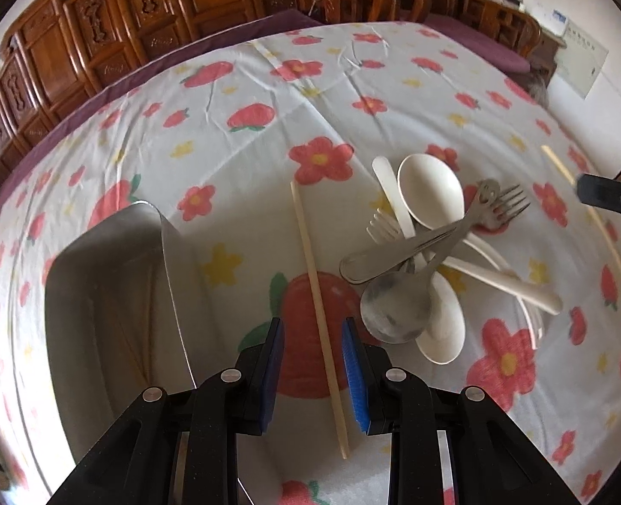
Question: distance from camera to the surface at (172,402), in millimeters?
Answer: Maybe 69 millimetres.

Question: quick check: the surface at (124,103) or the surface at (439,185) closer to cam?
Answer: The surface at (439,185), by the look of it.

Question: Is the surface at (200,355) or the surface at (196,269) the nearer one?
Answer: That's the surface at (200,355).

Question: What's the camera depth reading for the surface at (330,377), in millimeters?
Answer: Roughly 143 millimetres.

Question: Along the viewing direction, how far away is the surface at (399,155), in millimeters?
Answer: The depth is 210 millimetres.

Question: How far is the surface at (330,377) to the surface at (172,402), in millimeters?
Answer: Roughly 97 millimetres.

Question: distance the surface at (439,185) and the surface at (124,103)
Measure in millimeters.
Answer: Around 478 millimetres.

